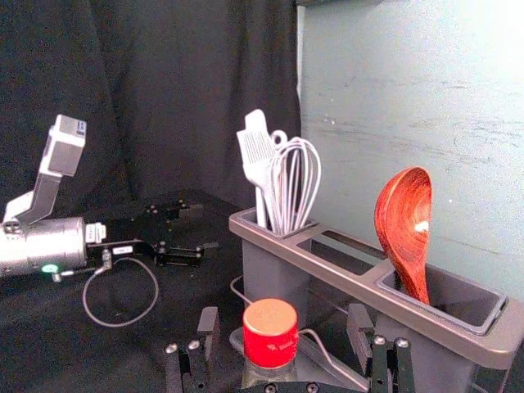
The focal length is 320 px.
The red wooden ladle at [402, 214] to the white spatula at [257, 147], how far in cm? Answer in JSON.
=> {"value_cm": 13.6}
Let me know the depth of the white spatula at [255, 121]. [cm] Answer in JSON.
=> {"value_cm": 32.1}
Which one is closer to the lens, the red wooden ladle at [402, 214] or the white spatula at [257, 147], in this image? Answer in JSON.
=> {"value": "red wooden ladle"}
